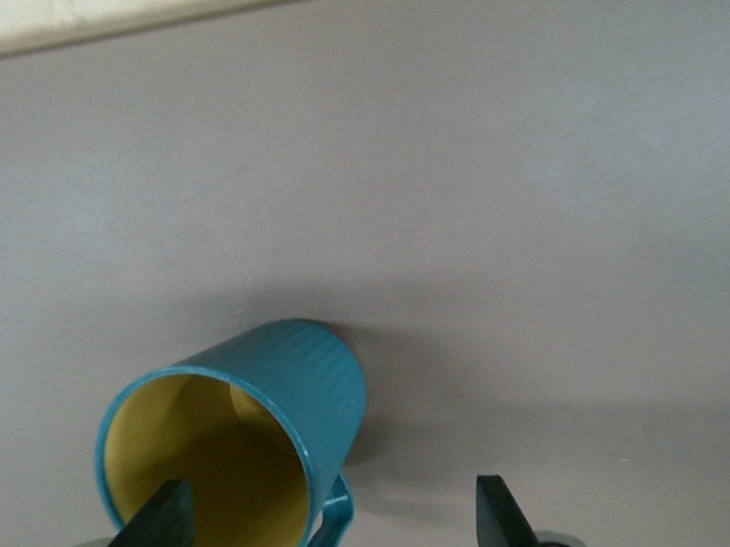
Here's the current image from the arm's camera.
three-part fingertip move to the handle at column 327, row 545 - Left: 0.2 in, down: 1.9 in and forward: 1.7 in.
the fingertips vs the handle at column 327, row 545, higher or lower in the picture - Higher.
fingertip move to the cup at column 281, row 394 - Left: 0.7 in, up: 1.3 in and back: 0.0 in.
